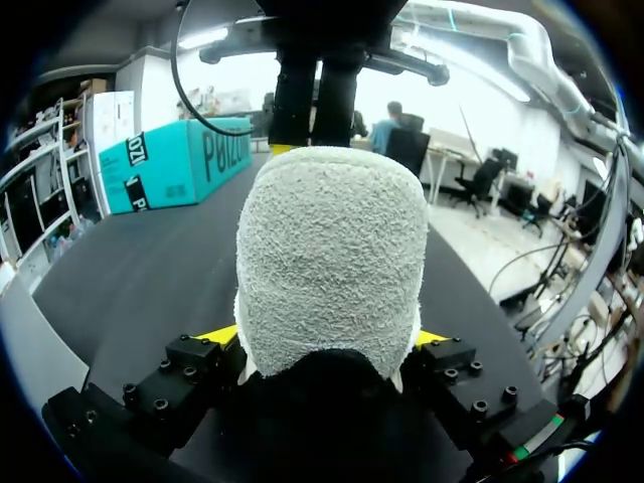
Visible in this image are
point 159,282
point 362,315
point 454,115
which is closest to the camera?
point 362,315

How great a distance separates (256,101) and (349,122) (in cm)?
312.8

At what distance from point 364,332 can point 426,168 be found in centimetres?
343.0

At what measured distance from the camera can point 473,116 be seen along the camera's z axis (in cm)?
247.1

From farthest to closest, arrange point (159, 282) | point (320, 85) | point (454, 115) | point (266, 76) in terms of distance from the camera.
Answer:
point (454, 115) > point (266, 76) > point (159, 282) > point (320, 85)

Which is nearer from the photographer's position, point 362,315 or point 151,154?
point 362,315

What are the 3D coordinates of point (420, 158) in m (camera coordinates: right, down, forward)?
(0.953, -0.883, 1.818)

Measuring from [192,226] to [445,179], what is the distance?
364.3 cm

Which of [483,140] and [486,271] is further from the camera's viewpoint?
[483,140]

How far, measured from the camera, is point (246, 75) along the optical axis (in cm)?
212.6

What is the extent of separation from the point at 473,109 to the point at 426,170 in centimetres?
164.1

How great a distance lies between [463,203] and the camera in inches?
113.39

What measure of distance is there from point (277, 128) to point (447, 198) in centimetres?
358.1

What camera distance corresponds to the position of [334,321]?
0.06 m

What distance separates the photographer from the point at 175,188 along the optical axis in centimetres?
30.8

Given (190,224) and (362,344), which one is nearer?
(362,344)

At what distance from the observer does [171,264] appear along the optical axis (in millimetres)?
189

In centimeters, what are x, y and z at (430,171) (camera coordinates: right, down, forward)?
(155.5, -111.3, 268.9)

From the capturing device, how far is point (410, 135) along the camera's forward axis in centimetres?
168.7

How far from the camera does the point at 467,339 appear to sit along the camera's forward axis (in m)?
0.13

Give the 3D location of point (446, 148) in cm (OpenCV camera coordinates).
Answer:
(201.5, -163.4, 280.0)

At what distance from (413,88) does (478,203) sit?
6.945ft

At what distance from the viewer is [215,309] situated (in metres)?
0.15
